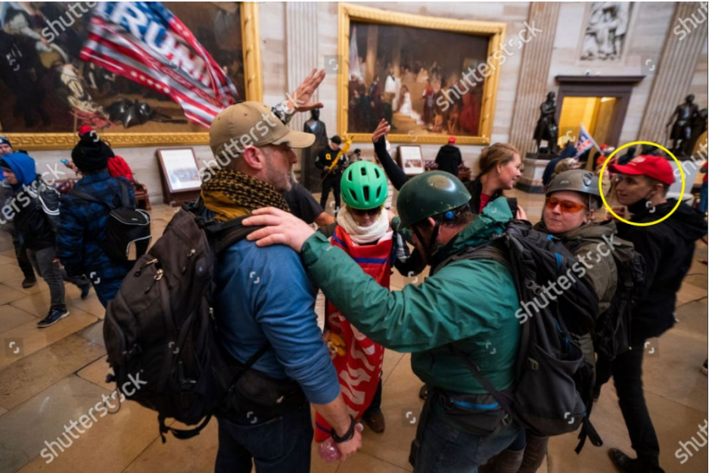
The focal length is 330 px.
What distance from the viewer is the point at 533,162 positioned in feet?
37.2

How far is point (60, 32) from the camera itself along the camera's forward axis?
6.48m

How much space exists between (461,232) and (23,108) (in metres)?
8.78

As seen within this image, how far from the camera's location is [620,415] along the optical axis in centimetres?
257

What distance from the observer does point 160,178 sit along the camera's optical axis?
814cm

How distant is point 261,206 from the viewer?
113 centimetres

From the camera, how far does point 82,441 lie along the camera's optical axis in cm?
222

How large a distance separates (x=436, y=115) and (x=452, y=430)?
1233 cm

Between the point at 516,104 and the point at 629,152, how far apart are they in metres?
4.81

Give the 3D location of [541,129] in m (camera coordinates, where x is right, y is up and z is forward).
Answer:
(6.41, 3.66, 11.15)

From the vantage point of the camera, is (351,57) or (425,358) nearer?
(425,358)

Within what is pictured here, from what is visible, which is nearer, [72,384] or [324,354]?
[324,354]

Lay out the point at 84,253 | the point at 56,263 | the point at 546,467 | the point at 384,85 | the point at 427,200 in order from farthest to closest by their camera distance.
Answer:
the point at 384,85 > the point at 56,263 > the point at 84,253 > the point at 546,467 > the point at 427,200

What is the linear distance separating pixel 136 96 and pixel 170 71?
3.33 ft

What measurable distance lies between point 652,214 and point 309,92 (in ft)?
7.09

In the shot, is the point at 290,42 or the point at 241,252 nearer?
the point at 241,252

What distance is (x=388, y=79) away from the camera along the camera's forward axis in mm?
11172

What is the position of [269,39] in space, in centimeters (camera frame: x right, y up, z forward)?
(-234, 544, 899)

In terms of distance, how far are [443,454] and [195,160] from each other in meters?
8.95

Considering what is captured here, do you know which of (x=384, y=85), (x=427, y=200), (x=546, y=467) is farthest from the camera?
(x=384, y=85)

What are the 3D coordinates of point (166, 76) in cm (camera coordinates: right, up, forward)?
(-453, 385, 785)

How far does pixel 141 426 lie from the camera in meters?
2.35

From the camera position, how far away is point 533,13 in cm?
1138
